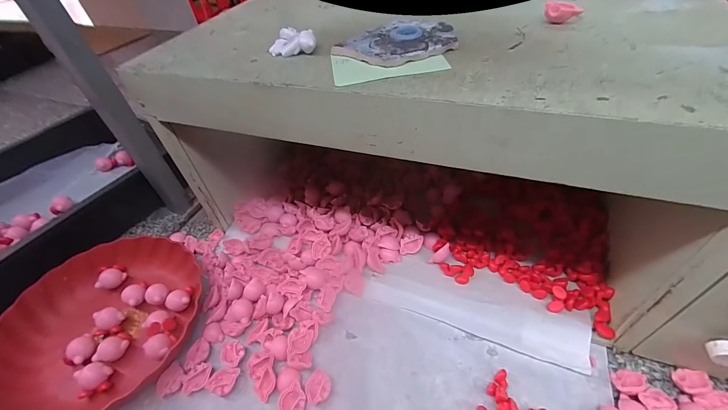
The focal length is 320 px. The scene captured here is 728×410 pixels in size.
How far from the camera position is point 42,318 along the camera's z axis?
0.441 meters

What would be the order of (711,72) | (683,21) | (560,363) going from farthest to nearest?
(560,363)
(683,21)
(711,72)

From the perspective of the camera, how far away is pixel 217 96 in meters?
0.326

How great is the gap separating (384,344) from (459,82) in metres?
0.311

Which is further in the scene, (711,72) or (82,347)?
(82,347)

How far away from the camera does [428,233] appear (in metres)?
0.487

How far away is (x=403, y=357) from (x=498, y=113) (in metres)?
0.297

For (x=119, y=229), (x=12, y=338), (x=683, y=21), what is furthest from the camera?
(x=119, y=229)

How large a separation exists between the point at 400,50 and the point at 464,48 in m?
0.062

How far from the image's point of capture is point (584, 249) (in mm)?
443

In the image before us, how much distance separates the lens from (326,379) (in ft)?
1.217

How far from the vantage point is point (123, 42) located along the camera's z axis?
1.244 metres

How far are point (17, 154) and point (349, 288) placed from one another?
0.846m

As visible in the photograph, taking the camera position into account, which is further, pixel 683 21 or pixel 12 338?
pixel 12 338

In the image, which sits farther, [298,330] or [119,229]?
[119,229]

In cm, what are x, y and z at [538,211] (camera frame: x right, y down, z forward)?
(26.0, 1.0, 48.2)

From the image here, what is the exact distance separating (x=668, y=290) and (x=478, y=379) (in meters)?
0.203

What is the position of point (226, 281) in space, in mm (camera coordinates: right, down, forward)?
(-198, 111, 465)

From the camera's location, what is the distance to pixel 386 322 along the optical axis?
419mm

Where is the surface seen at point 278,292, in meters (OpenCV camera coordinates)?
(-0.117, 0.119, 0.441)

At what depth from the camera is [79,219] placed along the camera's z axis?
505mm

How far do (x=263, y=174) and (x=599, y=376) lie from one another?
543 mm

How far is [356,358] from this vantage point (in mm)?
393
